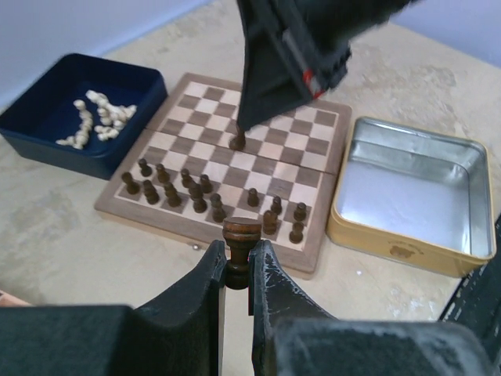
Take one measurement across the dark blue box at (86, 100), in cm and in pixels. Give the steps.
Physical size ≈ 19.6 cm
Edge pixels: (43, 162), (114, 61)
Apparent size = √((114 - 43)² + (162 - 61)²) = 123 px
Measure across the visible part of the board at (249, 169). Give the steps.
Physical size ≈ 28.7 cm
Edge pixels: (136, 141), (332, 191)
Apparent size = √((332 - 136)² + (191 - 141)²) = 202 px
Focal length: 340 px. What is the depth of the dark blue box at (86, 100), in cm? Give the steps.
Depth = focal length × physical size / apparent size = 340 × 19.6 / 123 = 54.2 cm
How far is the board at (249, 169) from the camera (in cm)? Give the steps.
Depth = focal length × physical size / apparent size = 340 × 28.7 / 202 = 48.3 cm
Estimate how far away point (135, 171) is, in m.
0.455
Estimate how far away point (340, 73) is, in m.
0.247
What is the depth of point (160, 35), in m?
0.683
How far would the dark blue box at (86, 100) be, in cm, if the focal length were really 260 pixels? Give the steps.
Depth = focal length × physical size / apparent size = 260 × 19.6 / 123 = 41.4 cm
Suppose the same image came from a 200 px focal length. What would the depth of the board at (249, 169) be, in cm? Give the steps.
Depth = focal length × physical size / apparent size = 200 × 28.7 / 202 = 28.4 cm
